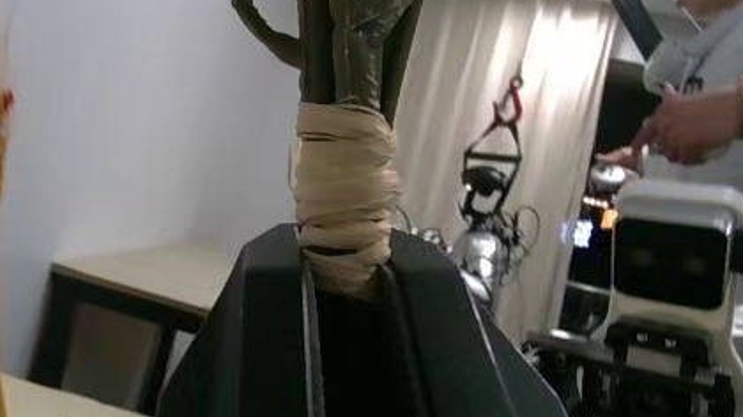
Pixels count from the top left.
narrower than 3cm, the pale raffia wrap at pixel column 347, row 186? Yes.
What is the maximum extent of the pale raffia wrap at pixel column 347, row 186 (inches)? 0.8
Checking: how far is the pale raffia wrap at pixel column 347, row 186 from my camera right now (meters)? 0.078
